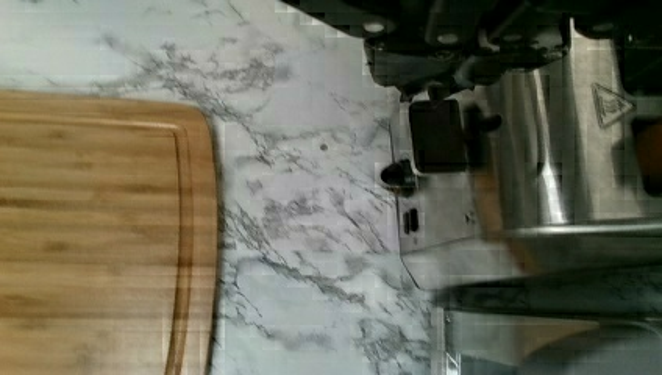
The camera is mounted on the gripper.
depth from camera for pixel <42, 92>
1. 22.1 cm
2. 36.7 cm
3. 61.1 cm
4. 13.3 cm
2.
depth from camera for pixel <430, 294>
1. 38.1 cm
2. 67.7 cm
1.
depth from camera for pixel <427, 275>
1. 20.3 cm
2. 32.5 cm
2.
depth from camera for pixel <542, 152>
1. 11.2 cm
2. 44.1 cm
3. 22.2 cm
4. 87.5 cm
3.
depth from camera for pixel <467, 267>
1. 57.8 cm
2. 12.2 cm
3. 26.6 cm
3.
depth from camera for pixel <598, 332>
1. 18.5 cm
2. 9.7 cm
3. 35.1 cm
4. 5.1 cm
1.
